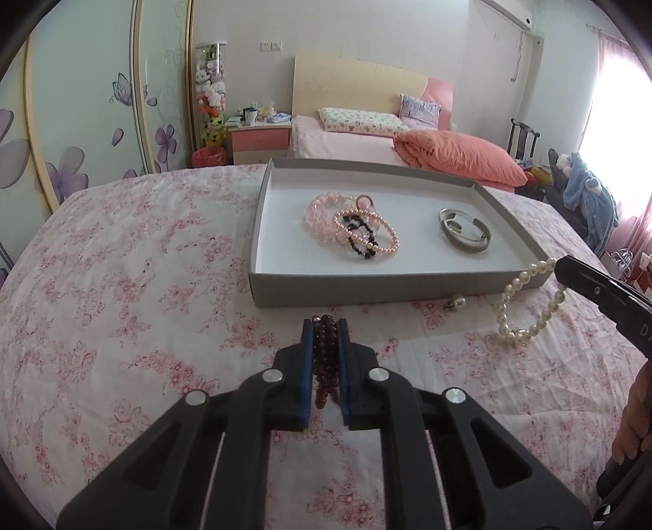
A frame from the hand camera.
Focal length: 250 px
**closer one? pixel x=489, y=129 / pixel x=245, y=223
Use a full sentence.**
Between pixel x=489, y=129 and pixel x=245, y=223, the one closer to the camera is pixel x=245, y=223.

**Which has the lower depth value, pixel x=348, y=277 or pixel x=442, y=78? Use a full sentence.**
Depth-wise, of pixel x=348, y=277 and pixel x=442, y=78, the nearer is pixel x=348, y=277.

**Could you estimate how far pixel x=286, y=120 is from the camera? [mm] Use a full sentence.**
Measured from the camera, pixel x=286, y=120 is 1665 mm away.

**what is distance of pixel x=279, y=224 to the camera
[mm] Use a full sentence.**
Pixel x=279, y=224 appears at a camera distance of 247 mm.

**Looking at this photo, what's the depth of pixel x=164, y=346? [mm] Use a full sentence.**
The depth of pixel x=164, y=346 is 142 mm.

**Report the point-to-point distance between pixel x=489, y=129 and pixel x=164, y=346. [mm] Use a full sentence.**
The straight-line distance between pixel x=489, y=129 and pixel x=164, y=346 is 3197 mm.

